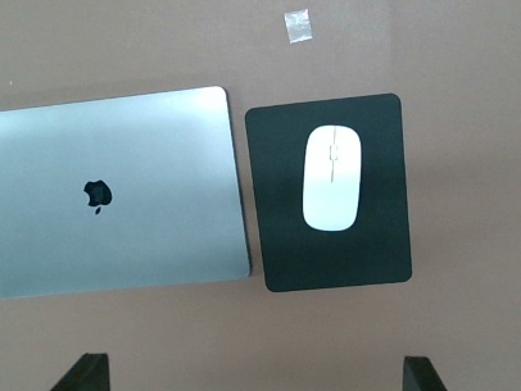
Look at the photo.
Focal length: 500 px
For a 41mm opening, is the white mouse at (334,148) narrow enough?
Nope.
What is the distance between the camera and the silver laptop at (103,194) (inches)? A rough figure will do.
Around 21in.
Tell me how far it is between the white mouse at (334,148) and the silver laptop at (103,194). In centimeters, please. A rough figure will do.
That's roughly 26cm.
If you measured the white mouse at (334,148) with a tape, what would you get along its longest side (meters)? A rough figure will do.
Roughly 0.11m.
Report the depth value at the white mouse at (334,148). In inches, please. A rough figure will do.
Depth: 20in.
